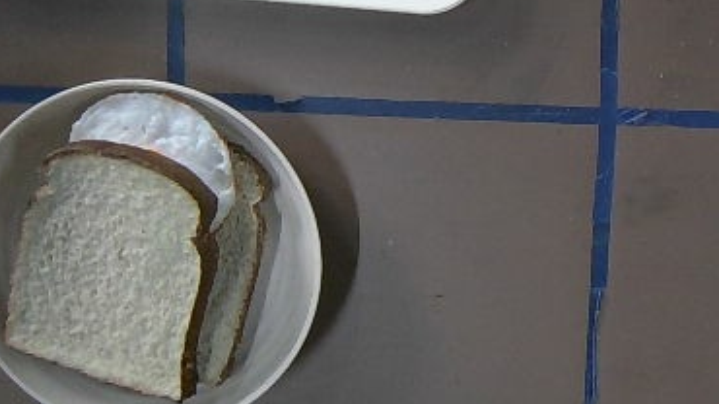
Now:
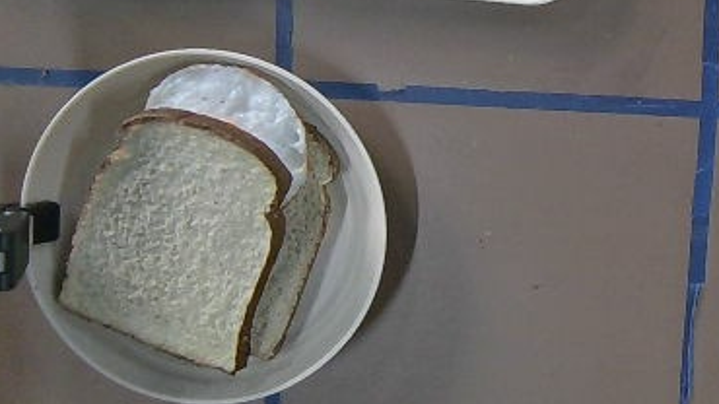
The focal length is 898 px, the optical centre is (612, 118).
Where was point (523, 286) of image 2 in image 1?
[426, 295]
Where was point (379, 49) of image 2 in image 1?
[274, 60]
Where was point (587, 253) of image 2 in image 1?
[489, 260]
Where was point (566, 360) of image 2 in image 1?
[470, 367]
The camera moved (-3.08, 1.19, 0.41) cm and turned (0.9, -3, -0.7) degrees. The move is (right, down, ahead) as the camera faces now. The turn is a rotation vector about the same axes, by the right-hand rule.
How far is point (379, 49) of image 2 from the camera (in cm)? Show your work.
Match in image 1: (274, 60)
Lens distortion: small
Without the rotation = (274, 60) rotated by (-0.9, 3, 0.7) degrees = (328, 71)
Parallax in x = 328 - 379 = -51 px
Pixels from centre = 328 - 612 = -284 px
Depth = (focal length * move right - pixels from centre * move ahead) / parallax = (898 * (-3.08) - (-284) * 0.41) / (-51) = (-2765.84 - (-116.44)) / (-51) = -2649.4 / (-51) = 51.9 cm
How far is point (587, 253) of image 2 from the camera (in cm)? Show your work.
Match in image 1: (489, 260)
Lens distortion: small
Without the rotation = (489, 260) rotated by (-0.9, 3, 0.7) degrees = (535, 272)
Parallax in x = 535 - 587 = -52 px
Pixels from centre = 535 - 612 = -77 px
Depth = (focal length * move right - pixels from centre * move ahead) / parallax = (898 * (-3.08) - (-77) * 0.41) / (-52) = (-2765.84 - (-31.57)) / (-52) = -2734.27 / (-52) = 52.6 cm
